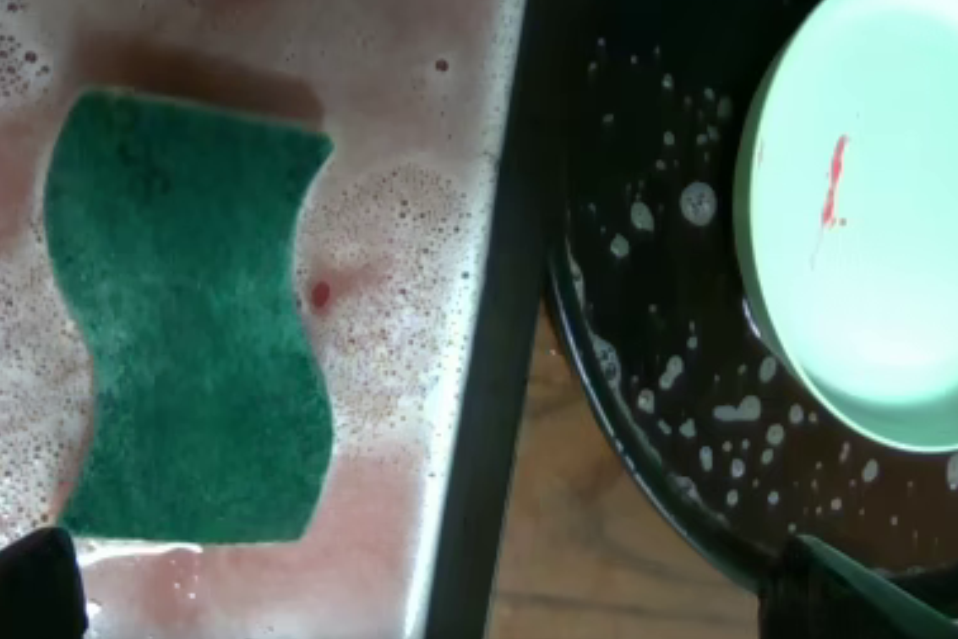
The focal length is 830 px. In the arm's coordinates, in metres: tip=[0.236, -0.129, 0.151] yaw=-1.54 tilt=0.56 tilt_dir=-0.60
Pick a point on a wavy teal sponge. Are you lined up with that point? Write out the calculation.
Wavy teal sponge: pixel (178, 178)
Where the gripper would land: (246, 402)
Offset right in the picture ≈ -0.018 m
Offset up in the picture ≈ 0.059 m
Picture right, in the arm's axes = (cos(yaw), sin(yaw)) = (cos(-1.54), sin(-1.54)) = (0.031, -1.000)
Picture up, in the arm's axes = (-sin(yaw), cos(yaw)) = (1.000, 0.031)
Move = offset right * picture right + offset up * picture up = -0.018 * (0.031, -1.000) + 0.059 * (1.000, 0.031) = (0.058, 0.020) m
Target = tip + move = (0.236, -0.129) + (0.058, 0.020) = (0.294, -0.109) m
Length of the move = sqrt(0.058^2 + 0.020^2) = 0.061 m
Lined up (within 0.02 m)? 0.061 >= 0.02, so no
